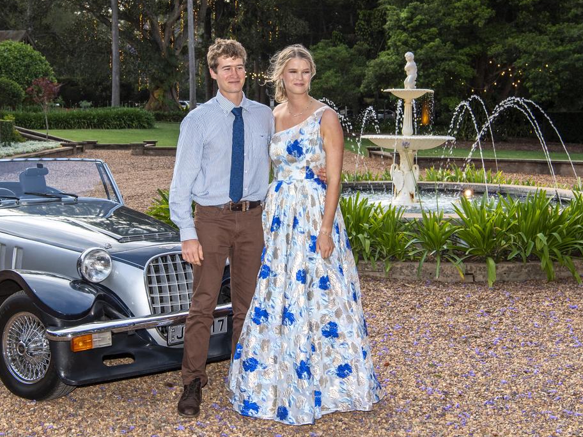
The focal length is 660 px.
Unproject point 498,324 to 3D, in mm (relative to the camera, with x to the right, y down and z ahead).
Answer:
(1748, 893, 5609)

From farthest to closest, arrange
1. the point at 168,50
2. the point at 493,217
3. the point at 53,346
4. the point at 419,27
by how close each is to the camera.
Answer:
the point at 168,50, the point at 419,27, the point at 493,217, the point at 53,346

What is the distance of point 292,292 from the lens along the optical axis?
3669 millimetres

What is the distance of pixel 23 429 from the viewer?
141 inches

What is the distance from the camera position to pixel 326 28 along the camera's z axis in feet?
139

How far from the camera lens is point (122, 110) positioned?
35312mm

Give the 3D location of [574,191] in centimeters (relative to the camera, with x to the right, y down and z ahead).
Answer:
(362, -35, 855)

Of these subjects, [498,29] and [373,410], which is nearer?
[373,410]

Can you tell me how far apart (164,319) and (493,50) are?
26486mm

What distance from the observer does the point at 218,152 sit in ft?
12.0

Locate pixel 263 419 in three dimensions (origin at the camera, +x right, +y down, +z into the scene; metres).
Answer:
(-0.16, 1.15, 3.76)

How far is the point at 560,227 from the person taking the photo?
7.02 meters

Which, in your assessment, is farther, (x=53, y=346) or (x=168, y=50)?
(x=168, y=50)

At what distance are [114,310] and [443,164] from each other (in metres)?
16.6

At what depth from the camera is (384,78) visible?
2913 cm

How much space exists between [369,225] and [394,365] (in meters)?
2.79

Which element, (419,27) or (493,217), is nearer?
(493,217)

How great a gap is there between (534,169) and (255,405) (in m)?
16.9

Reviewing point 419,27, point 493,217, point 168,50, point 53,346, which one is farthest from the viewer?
point 168,50

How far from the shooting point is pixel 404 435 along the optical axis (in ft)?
11.8

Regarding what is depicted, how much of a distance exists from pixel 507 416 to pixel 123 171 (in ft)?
51.5

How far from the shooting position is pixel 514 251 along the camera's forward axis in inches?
270

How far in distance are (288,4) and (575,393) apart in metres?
39.2
